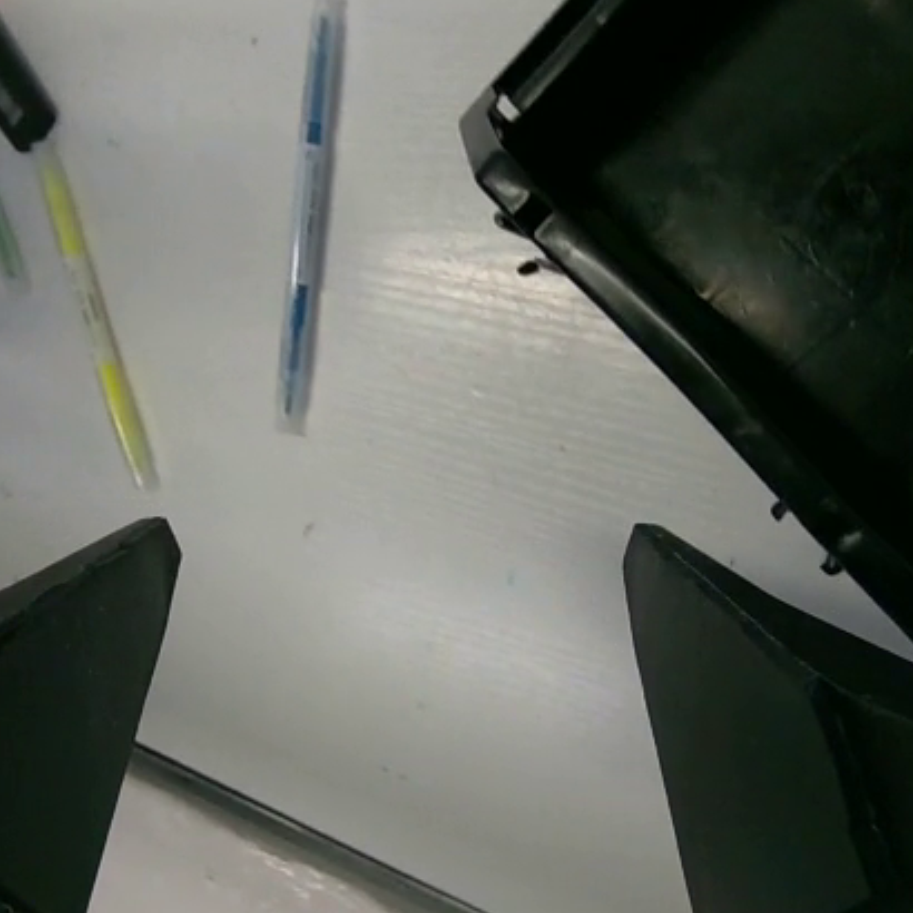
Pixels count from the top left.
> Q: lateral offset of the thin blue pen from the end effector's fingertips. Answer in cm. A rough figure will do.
left by 4
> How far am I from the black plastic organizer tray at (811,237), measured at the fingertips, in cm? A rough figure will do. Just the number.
16
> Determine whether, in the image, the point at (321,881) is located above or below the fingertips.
below
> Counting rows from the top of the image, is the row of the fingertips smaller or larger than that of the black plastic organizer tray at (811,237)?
larger
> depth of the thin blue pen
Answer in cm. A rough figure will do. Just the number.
31
